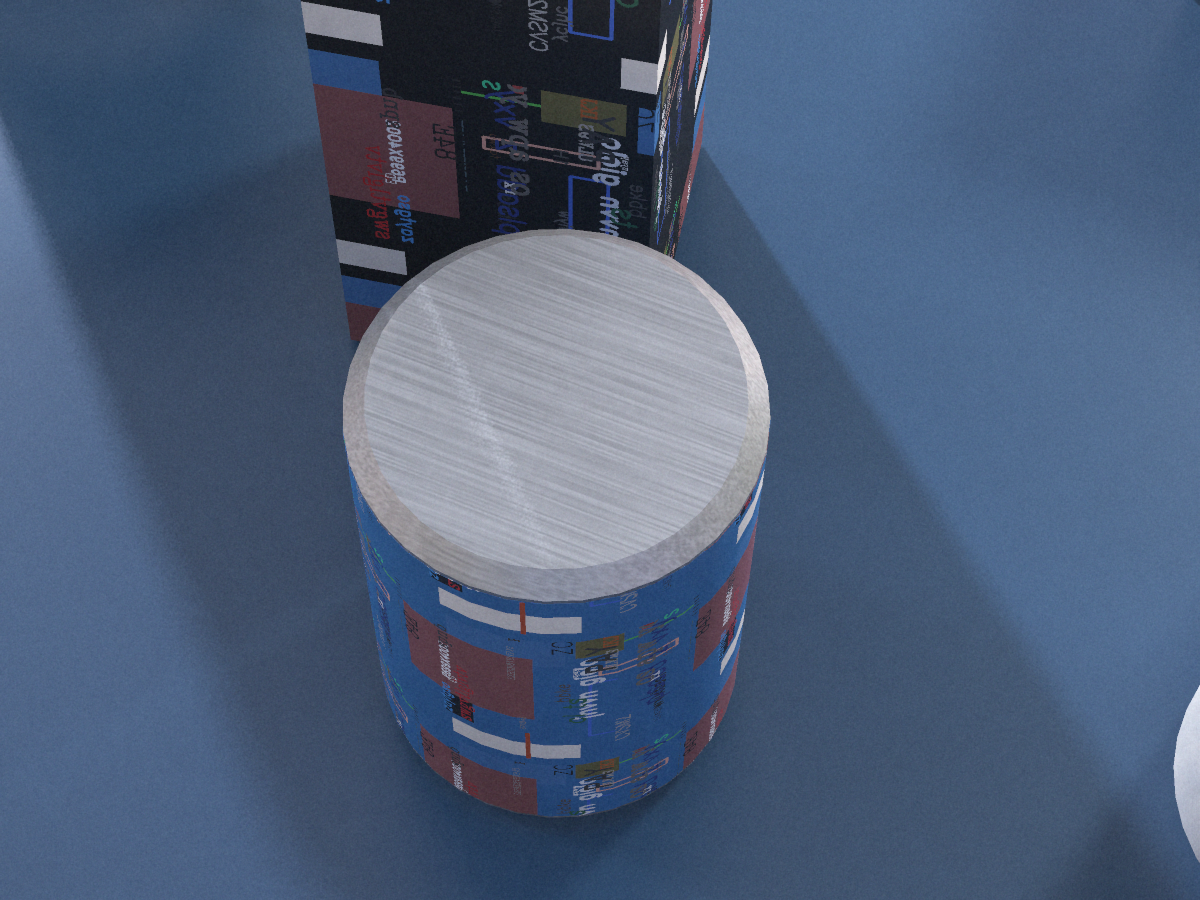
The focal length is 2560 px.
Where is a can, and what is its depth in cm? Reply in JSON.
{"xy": [557, 514], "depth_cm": 42.8}
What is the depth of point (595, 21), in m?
0.453
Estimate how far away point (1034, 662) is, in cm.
53.6
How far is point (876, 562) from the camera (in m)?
0.547
